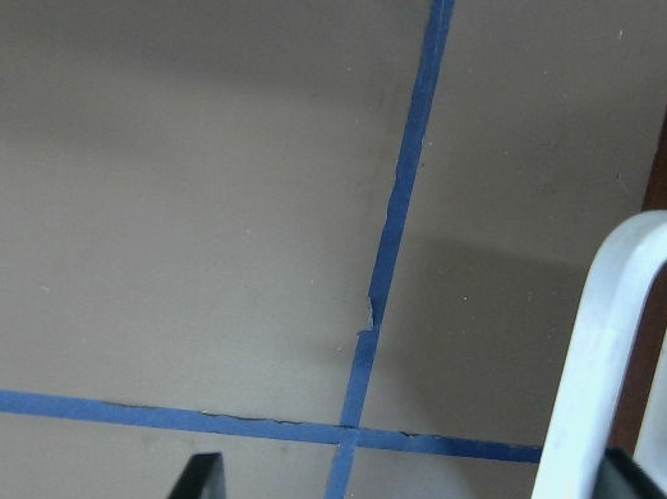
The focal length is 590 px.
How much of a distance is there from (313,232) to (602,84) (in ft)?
0.51

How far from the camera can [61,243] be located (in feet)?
0.82

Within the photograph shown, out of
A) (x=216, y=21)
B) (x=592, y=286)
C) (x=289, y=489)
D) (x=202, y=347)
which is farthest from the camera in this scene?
(x=289, y=489)

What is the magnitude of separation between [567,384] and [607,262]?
0.03 meters

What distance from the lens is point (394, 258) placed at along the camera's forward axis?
27.7 centimetres

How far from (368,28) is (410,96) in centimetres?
3.4

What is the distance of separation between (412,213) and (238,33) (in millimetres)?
109

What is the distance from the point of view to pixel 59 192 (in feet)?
0.81

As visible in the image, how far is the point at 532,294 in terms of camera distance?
11.54 inches

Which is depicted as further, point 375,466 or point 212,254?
point 375,466

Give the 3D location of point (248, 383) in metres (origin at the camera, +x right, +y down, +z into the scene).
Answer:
(-0.039, 0.062, 0.277)

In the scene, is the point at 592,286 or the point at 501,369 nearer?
the point at 592,286

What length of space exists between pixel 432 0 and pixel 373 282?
0.13 meters

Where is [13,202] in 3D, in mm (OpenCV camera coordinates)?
(-129, -19, 244)

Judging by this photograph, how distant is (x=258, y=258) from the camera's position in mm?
266

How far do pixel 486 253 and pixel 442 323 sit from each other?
4.0cm

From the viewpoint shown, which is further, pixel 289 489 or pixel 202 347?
pixel 289 489

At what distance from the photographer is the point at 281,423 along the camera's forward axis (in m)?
0.28

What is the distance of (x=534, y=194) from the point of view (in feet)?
0.93

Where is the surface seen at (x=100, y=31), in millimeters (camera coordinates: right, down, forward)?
(-92, -87, 237)

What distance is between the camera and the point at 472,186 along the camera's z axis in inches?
10.88

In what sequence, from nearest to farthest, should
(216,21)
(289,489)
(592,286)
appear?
(592,286) → (216,21) → (289,489)

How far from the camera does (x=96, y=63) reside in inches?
9.41
